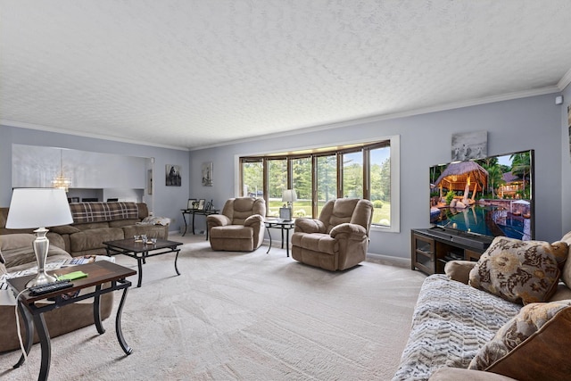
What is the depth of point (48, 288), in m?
1.61
